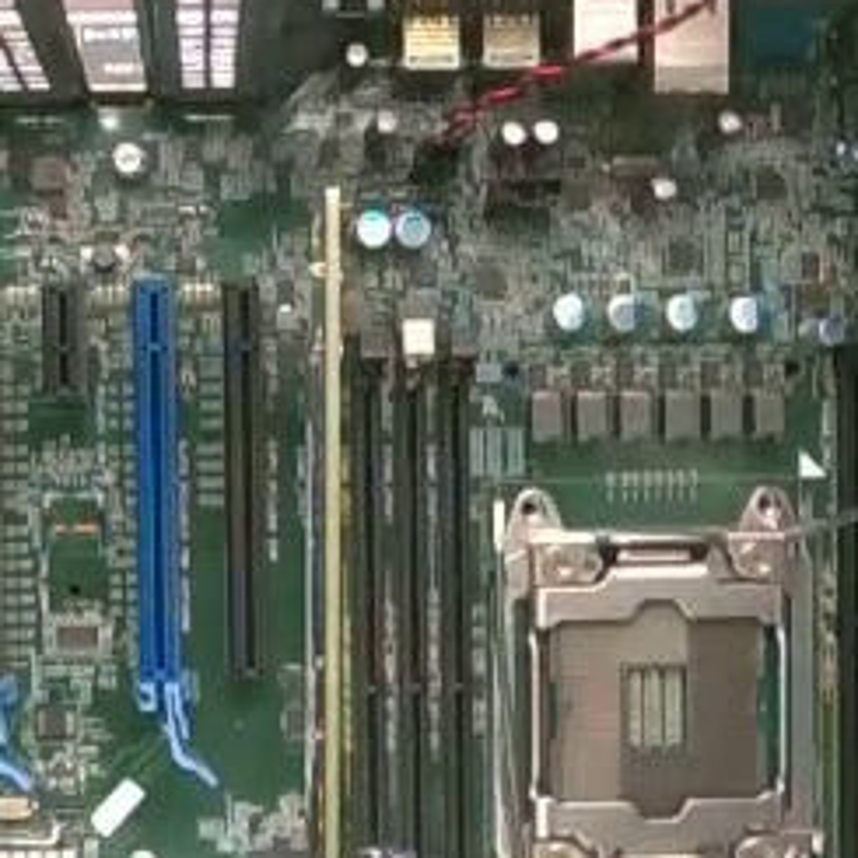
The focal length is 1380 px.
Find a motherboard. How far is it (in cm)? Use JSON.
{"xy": [607, 583], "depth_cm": 31.9}
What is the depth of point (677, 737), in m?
0.322
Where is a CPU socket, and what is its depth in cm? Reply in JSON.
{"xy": [653, 667], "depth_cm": 32.2}
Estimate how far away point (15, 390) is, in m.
0.320
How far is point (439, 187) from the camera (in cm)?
32.2
